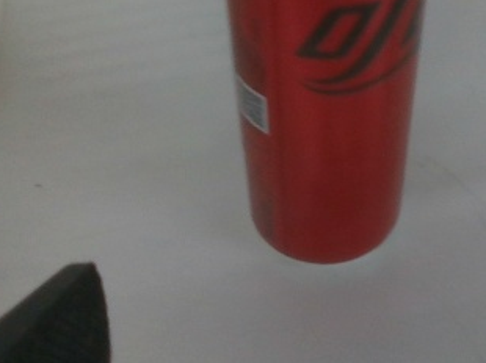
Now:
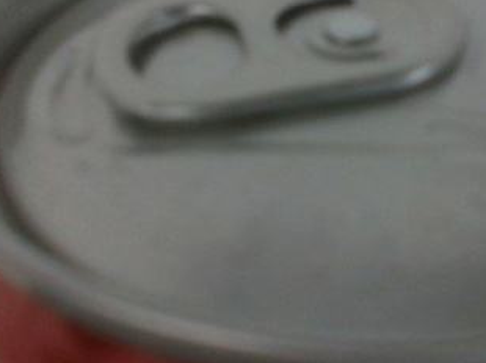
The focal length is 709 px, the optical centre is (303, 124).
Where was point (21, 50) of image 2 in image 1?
out of view
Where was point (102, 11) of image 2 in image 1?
out of view
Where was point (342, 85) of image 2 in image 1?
out of view
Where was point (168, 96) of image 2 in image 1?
out of view
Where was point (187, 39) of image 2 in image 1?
out of view
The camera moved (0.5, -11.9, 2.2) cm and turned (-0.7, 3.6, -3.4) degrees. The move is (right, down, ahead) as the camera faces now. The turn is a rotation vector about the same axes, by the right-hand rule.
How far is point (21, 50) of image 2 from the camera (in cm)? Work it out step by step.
Match in image 1: out of view, so can't triangulate
Estimated depth ~ 29.0 cm
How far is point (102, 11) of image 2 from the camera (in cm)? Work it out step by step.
Match in image 1: out of view, so can't triangulate
Estimated depth ~ 30.0 cm
